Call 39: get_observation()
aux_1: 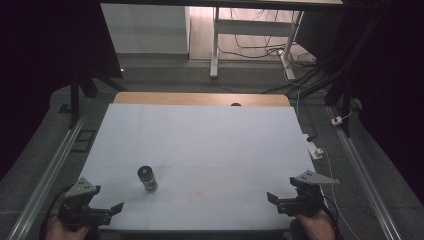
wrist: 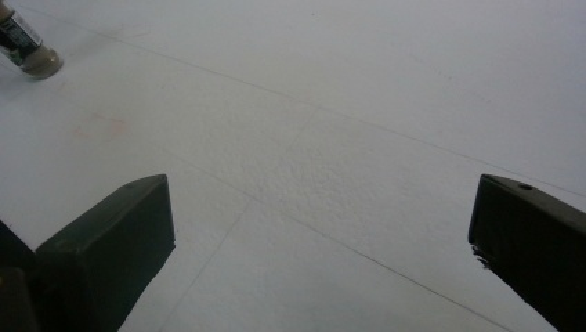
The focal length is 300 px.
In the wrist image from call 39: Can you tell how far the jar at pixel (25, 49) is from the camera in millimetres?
298

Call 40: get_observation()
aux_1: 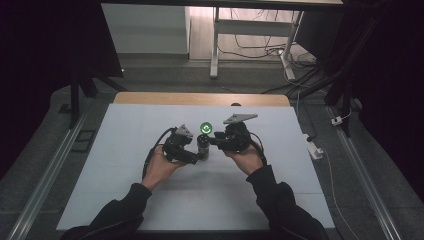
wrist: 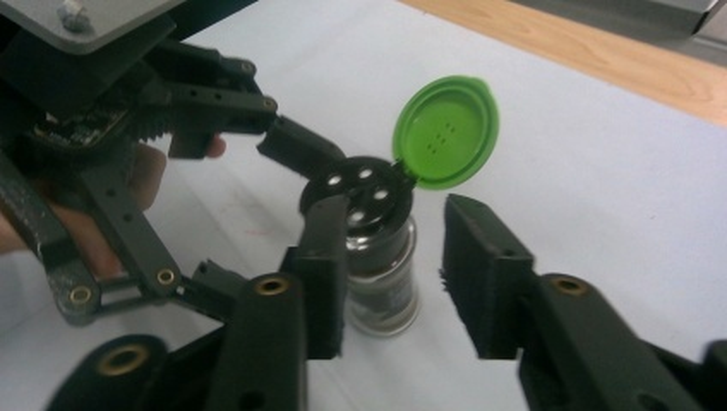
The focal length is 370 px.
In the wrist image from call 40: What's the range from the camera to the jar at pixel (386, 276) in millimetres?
145

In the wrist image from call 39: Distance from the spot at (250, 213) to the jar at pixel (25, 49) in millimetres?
297

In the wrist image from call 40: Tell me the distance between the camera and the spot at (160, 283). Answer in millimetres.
114

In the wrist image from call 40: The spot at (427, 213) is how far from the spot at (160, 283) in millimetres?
170

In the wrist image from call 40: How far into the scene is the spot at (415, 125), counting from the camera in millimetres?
138

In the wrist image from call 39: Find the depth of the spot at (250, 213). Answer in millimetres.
201

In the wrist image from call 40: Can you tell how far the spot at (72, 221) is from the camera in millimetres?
115

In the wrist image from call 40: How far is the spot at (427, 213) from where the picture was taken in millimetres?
246

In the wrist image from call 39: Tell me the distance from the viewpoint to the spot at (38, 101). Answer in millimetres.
304

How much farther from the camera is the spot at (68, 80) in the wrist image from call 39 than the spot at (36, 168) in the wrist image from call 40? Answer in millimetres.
202

